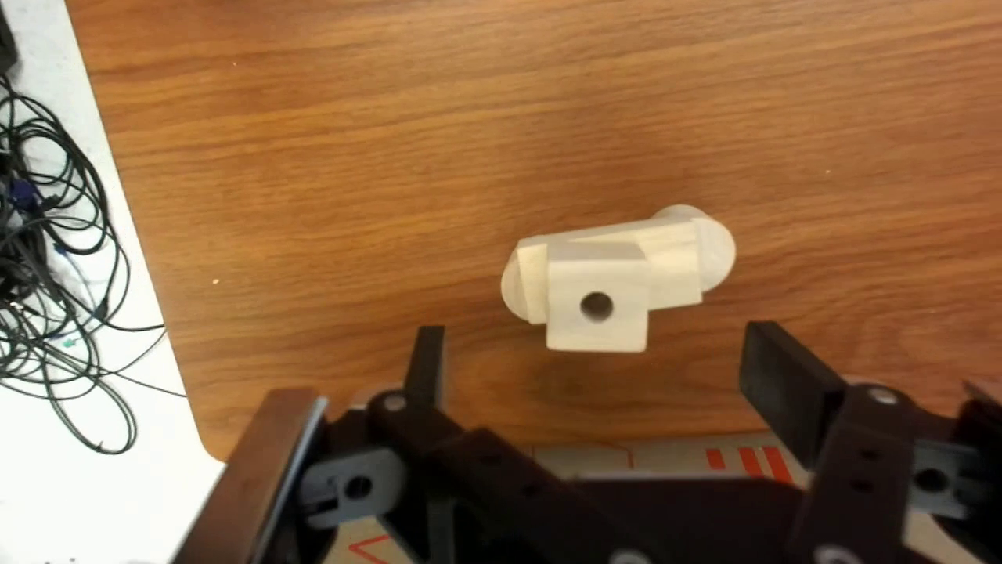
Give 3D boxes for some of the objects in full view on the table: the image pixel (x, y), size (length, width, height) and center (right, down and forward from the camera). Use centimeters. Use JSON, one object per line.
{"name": "cream round block", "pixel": [679, 254], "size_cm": [8.3, 4.4, 4.7], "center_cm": [4.3, -0.4, 21.6]}

